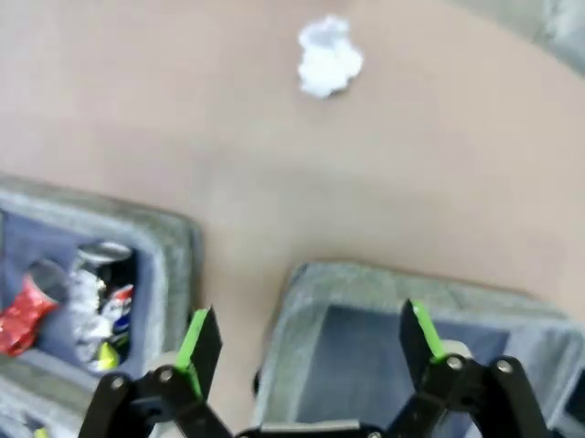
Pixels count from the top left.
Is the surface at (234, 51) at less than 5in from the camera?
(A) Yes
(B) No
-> (B) No
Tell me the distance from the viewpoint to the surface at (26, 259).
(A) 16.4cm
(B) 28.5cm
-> (B) 28.5cm
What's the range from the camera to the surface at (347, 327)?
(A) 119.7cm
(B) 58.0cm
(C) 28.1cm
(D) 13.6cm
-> (C) 28.1cm
